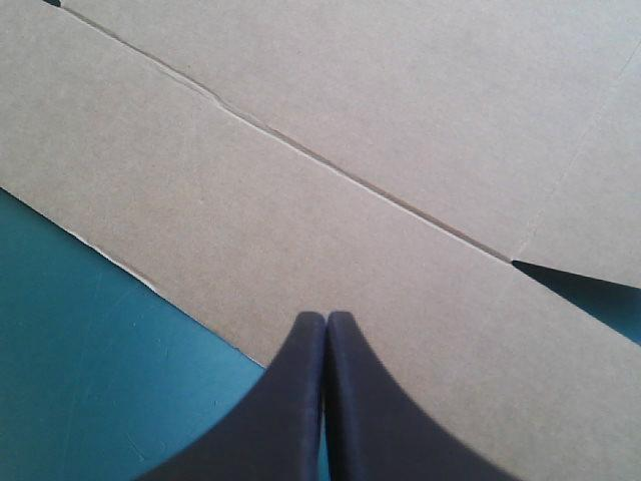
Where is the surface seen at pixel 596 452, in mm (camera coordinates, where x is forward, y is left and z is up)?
(212, -118, -100)

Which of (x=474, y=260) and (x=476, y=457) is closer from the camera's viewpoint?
(x=476, y=457)

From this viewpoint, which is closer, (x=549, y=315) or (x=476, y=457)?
(x=476, y=457)

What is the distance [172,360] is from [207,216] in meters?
0.071

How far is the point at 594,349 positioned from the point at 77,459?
233 mm

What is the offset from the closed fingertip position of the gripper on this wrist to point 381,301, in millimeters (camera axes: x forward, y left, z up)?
(114, -28, -8)

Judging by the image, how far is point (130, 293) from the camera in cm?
23.9

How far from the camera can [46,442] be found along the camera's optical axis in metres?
0.213

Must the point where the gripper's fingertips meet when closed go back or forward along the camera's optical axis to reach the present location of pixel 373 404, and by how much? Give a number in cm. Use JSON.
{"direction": "back", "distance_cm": 4.3}

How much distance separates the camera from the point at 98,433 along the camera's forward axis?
215mm

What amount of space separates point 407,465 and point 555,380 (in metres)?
0.192

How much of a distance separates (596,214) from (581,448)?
112 mm

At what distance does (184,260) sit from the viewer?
9.55 inches

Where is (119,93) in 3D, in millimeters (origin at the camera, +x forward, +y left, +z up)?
(284, 114, 70)

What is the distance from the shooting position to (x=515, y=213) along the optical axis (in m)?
0.256

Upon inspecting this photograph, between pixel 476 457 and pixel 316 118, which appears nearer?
pixel 476 457

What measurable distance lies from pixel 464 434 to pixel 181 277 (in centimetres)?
14.6

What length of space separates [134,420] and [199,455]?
0.176 meters

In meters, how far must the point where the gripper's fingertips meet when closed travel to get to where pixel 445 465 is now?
0.062

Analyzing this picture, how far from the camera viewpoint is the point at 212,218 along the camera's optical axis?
25.2 cm

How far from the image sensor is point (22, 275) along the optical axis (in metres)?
0.242

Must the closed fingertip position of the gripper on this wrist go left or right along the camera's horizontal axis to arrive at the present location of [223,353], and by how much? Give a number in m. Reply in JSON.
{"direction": "left", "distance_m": 0.045}

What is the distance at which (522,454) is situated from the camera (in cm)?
21.2

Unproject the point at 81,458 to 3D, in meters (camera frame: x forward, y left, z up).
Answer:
(0.211, 0.100, -0.102)

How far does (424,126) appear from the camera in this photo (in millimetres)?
279
